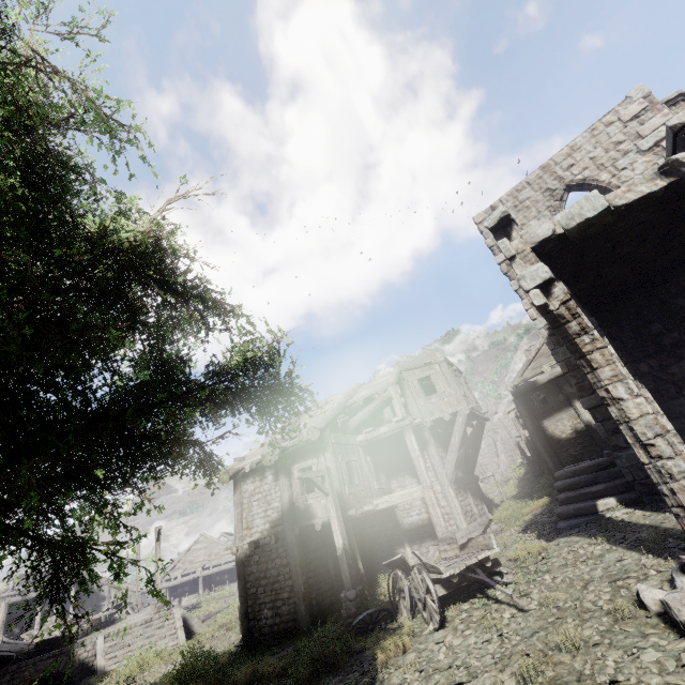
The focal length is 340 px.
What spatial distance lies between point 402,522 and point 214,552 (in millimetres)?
35890

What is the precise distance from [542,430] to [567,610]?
16.9 meters

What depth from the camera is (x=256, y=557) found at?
13.2 m

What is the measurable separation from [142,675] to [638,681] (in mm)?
19526

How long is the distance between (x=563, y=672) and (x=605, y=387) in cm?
433

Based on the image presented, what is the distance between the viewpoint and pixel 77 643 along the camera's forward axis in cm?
1759

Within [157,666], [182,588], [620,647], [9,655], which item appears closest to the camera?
[620,647]

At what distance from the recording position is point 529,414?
21047mm

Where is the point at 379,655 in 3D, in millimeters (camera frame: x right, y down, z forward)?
(700, 5931, 6488)

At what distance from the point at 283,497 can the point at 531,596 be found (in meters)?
9.11

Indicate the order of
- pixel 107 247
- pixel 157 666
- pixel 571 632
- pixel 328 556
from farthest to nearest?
pixel 157 666, pixel 328 556, pixel 571 632, pixel 107 247

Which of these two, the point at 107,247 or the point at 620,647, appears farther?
the point at 620,647

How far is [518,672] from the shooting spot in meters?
4.71

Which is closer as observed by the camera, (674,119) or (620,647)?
(620,647)

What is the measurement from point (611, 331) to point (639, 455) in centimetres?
580

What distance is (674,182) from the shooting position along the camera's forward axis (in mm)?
6082

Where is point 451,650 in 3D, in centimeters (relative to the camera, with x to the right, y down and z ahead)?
(193, 546, 608)

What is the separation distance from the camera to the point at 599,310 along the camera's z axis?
34.6 feet

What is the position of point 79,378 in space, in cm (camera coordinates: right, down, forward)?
(-290, 40, 378)

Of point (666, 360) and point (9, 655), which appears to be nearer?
point (666, 360)

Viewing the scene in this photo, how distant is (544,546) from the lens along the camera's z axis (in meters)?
9.26

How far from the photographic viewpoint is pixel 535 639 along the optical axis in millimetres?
5332

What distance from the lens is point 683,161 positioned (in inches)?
233
